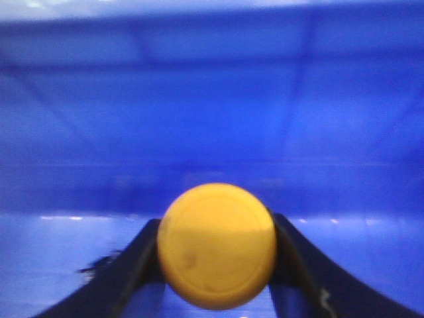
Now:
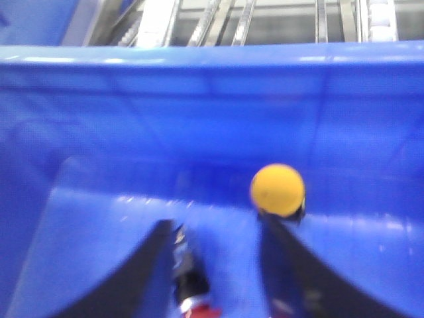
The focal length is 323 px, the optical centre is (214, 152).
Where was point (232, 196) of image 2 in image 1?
hidden
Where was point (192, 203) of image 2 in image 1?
[135, 216]
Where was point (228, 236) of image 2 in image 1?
hidden
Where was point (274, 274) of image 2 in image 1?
on the gripper
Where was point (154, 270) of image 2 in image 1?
on the gripper
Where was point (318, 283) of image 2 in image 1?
on the gripper
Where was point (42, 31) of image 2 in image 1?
out of view
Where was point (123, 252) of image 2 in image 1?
[45, 292]
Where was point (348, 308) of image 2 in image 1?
on the gripper
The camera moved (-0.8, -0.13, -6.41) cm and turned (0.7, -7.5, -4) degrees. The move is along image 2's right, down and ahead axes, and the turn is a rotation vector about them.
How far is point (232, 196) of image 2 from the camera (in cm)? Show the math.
Match in image 1: hidden, so can't triangulate
Estimated depth ≈ 30.5 cm
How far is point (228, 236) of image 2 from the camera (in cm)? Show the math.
Match in image 1: hidden, so can't triangulate
Estimated depth ≈ 28.8 cm
